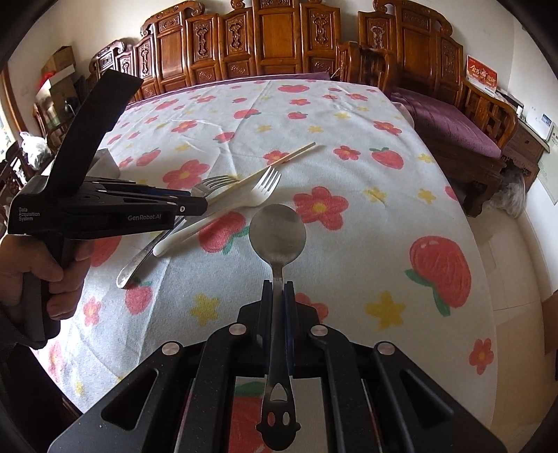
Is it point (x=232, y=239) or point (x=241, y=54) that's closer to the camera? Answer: point (x=232, y=239)
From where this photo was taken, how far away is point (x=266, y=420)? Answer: 64 millimeters
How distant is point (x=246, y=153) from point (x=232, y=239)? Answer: 142 millimeters
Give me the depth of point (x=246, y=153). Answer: 276 millimeters
